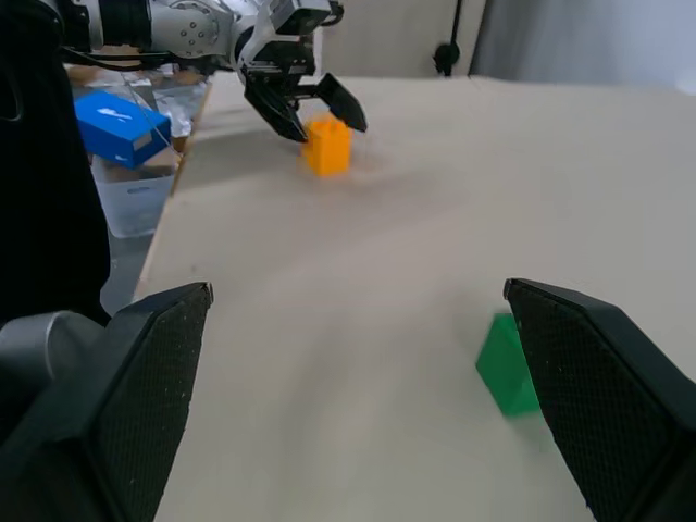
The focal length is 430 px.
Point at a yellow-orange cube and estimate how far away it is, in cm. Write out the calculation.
Position in the image: (327, 149)
Edges: (324, 177), (329, 116)
Span in pixels = √((329 - 324)² + (177 - 116)²) = 61 px
Real span ≈ 5.5 cm
Depth = focal length × real span / span in pixels = 430 × 5.5 / 61 = 38.8 cm
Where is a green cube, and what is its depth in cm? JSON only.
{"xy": [511, 390], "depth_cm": 18.7}
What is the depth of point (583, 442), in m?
0.072
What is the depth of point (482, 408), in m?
0.195
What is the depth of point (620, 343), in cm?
6.7
